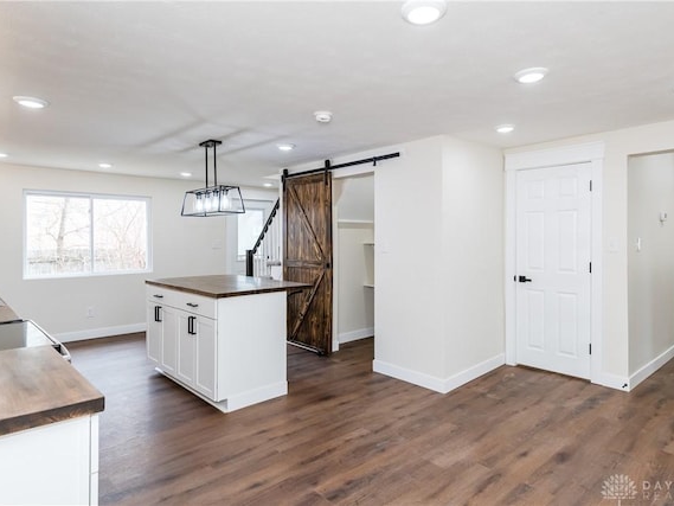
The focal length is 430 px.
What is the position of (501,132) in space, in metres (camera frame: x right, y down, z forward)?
(1.38, -1.01, 3.54)

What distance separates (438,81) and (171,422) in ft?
9.50

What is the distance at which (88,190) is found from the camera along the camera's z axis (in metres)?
5.80

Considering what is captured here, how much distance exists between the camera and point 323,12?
1.69 m

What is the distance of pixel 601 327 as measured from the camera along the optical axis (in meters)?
3.67

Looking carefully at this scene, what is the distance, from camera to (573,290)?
3867 mm

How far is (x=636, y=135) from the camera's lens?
3386mm

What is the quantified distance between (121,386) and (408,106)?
339 cm

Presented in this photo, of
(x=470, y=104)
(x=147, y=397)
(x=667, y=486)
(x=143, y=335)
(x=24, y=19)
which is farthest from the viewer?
(x=143, y=335)

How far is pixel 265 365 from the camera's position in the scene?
353cm

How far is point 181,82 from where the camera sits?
8.08 ft

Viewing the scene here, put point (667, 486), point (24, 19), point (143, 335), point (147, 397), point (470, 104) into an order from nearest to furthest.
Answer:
point (24, 19) → point (667, 486) → point (470, 104) → point (147, 397) → point (143, 335)

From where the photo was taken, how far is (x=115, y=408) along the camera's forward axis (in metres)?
3.40

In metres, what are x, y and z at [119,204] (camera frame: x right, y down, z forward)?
(-3.06, -0.68, 6.18)

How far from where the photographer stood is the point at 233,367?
3334mm

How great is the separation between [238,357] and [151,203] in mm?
3856

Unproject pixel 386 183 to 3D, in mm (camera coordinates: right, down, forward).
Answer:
(487, -679, 4155)

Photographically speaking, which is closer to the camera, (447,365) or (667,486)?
(667,486)

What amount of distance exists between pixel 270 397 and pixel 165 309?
130 centimetres

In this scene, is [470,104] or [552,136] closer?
[470,104]

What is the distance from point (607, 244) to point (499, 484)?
2.40 meters

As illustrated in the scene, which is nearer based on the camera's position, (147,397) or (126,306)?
(147,397)

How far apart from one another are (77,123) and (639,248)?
4781 mm
